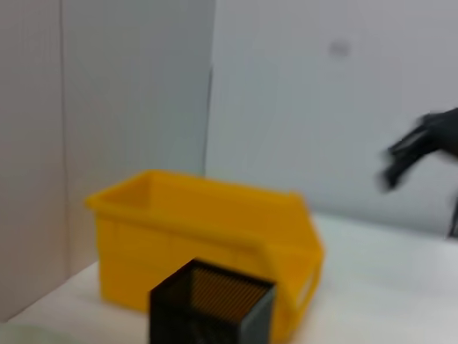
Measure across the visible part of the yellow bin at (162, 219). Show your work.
Actual span ≈ 23.7 cm
Edges: (97, 235), (319, 273)
Span in the image = √((319 − 97)² + (273 − 235)²) = 225 px
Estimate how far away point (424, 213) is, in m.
0.828
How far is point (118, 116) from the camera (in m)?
0.647
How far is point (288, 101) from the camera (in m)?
0.853
